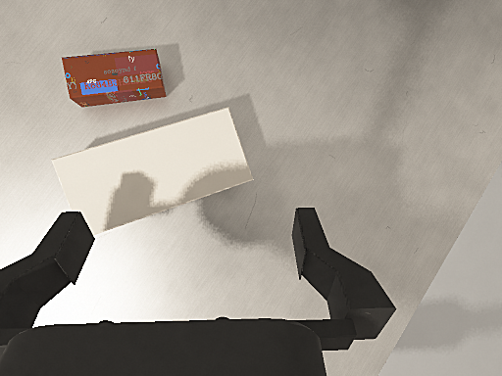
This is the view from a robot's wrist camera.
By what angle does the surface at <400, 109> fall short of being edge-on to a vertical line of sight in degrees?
About 90 degrees.
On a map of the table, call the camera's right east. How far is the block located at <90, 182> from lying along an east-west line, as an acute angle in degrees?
About 19 degrees.
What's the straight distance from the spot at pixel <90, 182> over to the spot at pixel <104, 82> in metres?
About 0.058m.
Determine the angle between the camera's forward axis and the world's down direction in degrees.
About 11 degrees.
